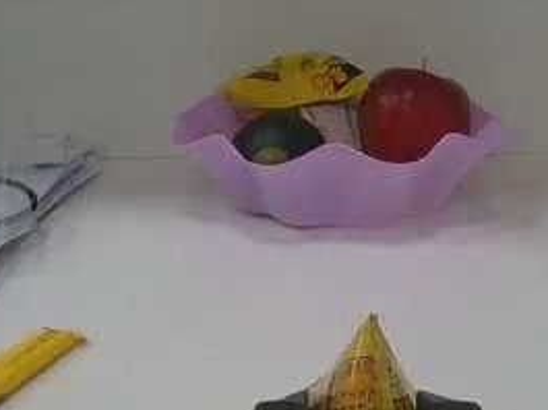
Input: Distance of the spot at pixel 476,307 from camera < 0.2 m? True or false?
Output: False.
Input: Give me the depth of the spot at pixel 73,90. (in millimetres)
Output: 646 mm.
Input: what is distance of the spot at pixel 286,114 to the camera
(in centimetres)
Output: It's roughly 51.8 cm from the lens.
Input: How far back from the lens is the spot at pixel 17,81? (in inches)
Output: Roughly 25.4 in from the viewpoint.
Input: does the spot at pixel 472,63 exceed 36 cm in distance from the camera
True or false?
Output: True.
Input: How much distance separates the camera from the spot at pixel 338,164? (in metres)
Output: 0.452 m or so.
